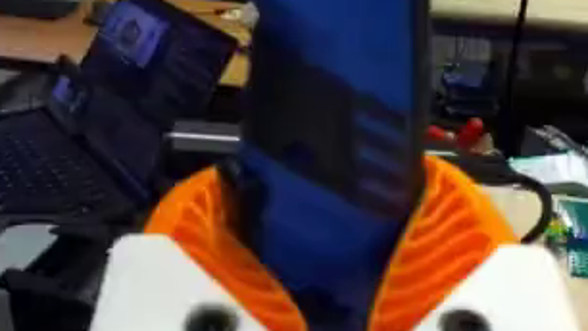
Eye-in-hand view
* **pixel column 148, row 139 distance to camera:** 82 centimeters
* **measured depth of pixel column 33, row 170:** 87 centimeters
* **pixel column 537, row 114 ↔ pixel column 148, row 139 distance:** 181 centimeters
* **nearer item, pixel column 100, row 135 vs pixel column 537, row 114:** Pixel column 100, row 135
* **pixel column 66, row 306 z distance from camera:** 35 centimeters
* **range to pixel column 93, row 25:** 166 centimeters
